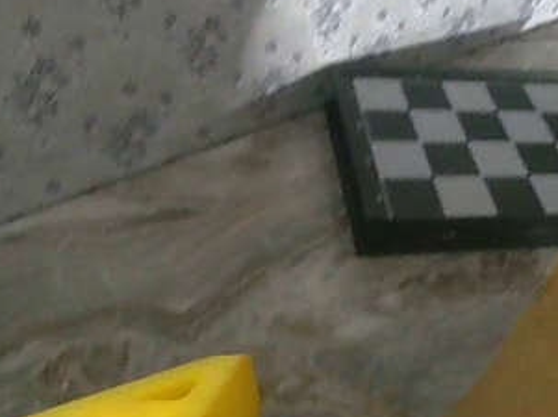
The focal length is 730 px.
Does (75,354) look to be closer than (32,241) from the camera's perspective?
Yes

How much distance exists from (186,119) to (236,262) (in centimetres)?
12.1

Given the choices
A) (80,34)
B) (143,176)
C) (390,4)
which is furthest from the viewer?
(390,4)

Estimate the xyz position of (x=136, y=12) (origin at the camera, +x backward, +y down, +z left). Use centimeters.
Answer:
(-47.6, -12.6, 9.1)

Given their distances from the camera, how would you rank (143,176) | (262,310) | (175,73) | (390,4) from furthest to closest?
(390,4) > (143,176) > (175,73) > (262,310)

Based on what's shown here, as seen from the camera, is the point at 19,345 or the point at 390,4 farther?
the point at 390,4

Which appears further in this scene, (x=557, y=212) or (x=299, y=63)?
(x=299, y=63)

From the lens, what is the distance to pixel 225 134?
60.3cm

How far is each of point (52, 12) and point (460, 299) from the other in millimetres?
323

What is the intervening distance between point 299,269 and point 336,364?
77 mm

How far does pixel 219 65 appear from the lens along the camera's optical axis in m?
0.550

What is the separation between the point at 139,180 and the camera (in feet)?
1.857

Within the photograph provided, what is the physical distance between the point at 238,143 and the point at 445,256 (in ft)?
0.631

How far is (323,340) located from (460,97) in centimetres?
25.4

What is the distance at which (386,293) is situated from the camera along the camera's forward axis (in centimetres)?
51.1

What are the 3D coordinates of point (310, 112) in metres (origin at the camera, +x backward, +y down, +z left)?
(-0.642, -0.085, -0.028)

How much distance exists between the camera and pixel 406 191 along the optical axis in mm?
523

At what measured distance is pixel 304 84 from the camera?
61.9cm

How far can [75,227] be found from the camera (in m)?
0.532

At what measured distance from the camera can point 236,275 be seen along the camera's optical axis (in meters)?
0.513

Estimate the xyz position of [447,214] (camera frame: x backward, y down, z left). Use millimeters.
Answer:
(-511, 5, -120)

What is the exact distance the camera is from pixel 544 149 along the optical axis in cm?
57.0

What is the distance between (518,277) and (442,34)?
0.904ft
